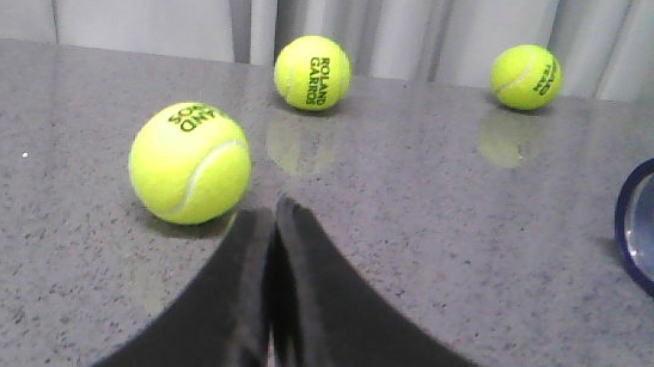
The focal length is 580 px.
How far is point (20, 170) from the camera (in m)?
0.382
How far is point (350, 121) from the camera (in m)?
0.529
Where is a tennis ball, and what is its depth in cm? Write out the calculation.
Position in the image: (190, 154)
Edges: (129, 163), (250, 163)
Apparent size = 250 - 129 = 121 px
Physical size ≈ 6.6 cm
Depth = focal length * physical size / apparent size = 580 * 6.6 / 121 = 31.6 cm
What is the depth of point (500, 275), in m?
0.324
